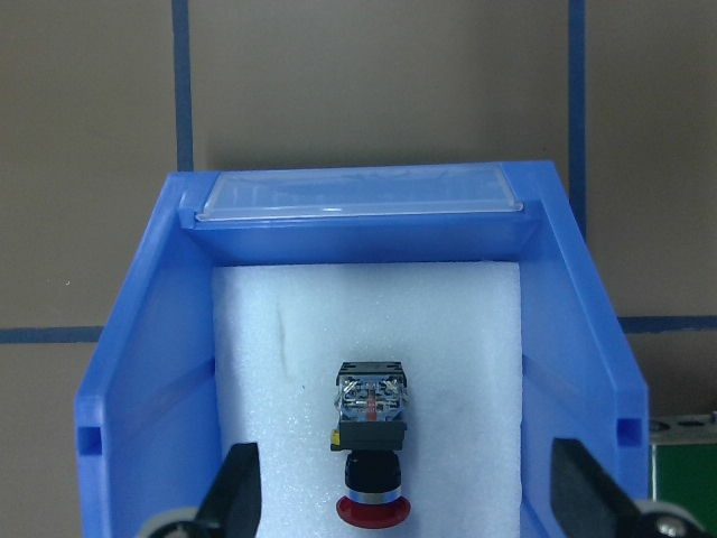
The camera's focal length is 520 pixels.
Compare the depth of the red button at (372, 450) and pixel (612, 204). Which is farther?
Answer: Probably pixel (612, 204).
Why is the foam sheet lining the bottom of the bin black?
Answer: The foam sheet is actually white, not black.
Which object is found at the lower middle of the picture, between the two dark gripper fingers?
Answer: It is a push-button switch with a red cap and a dark, partly clear body.
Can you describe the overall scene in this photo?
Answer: A blue plastic bin sits on a brownish surface marked with dark blue lines, seen from above. Inside it, a switch-like part with a red cap rests on white foam. Dark gripper fingers poke in at the bottom edge, and part of a green object shows at the lower right.
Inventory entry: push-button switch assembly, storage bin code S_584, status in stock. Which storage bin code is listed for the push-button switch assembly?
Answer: The listed storage bin code is S_584.
